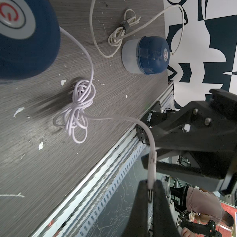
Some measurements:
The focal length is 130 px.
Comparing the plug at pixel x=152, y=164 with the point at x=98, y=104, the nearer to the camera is the plug at pixel x=152, y=164.
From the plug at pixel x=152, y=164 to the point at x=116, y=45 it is 32 centimetres.
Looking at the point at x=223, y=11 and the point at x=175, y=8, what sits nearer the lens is the point at x=223, y=11.
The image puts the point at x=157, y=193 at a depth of 8 centimetres.
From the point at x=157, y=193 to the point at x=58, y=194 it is 27 centimetres.
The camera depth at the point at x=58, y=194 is 29 centimetres.
